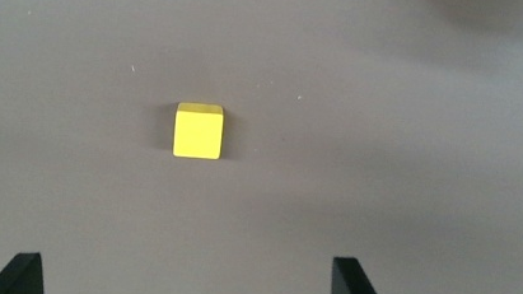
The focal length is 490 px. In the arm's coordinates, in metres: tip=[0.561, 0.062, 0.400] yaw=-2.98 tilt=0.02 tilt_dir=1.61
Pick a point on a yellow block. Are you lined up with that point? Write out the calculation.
Yellow block: pixel (200, 122)
Spot straight below the gripper: (212, 93)
Gap right in the image ~ -0.012 m
Gap up in the image ~ -0.024 m
Image right, in the arm's axes = (cos(yaw), sin(yaw)) = (cos(-2.98), sin(-2.98)) = (-0.987, -0.161)
Image up, in the arm's axes = (-sin(yaw), cos(yaw)) = (0.161, -0.987)
Move = gap right * image right + gap up * image up = -0.012 * (-0.987, -0.161) + (-0.024) * (0.161, -0.987) = (0.008, 0.026) m
Target = tip + move = (0.561, 0.062) + (0.008, 0.026) = (0.569, 0.088) m
Distance to move = sqrt(0.008**2 + 0.026**2) = 0.027 m
Lined up (within 0.02 m)? 0.027 >= 0.02, so no
